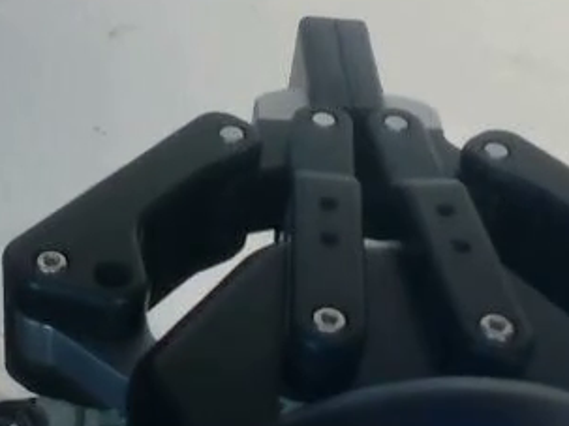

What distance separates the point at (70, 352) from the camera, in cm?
15.8 cm
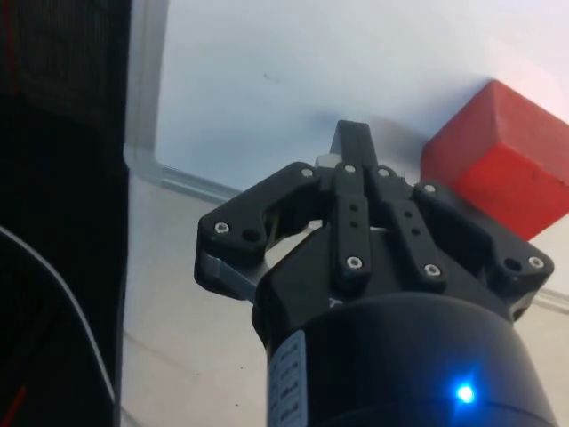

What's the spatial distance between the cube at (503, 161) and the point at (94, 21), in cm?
115.6 cm
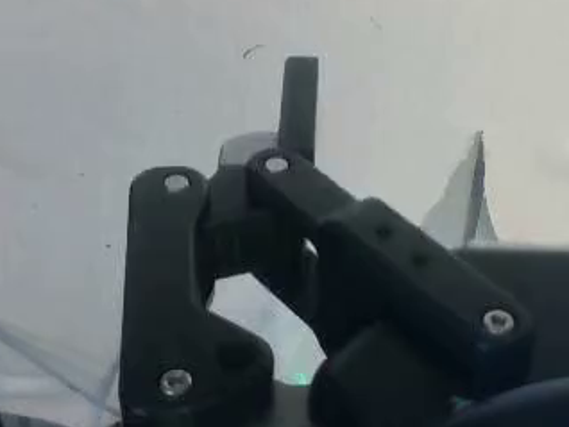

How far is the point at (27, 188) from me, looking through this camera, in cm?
76.3 cm
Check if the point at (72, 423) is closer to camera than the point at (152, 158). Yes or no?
No
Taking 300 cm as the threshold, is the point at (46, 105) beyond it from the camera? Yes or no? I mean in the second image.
No
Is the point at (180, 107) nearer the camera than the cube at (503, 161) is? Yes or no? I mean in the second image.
No
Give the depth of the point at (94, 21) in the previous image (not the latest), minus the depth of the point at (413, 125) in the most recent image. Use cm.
48.8 cm
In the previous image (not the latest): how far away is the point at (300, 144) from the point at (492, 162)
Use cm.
11.1 cm
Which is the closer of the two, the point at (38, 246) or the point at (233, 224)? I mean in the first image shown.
The point at (38, 246)
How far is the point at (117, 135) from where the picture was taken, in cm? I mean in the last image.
72.0 cm
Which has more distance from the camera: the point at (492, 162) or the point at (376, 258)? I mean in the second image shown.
The point at (492, 162)
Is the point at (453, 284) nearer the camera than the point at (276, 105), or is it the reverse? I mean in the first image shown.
The point at (453, 284)
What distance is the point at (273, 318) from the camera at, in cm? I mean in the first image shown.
14.9 cm
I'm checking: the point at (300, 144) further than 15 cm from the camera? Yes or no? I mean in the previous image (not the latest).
Yes
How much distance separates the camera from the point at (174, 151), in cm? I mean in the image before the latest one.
31.9 cm
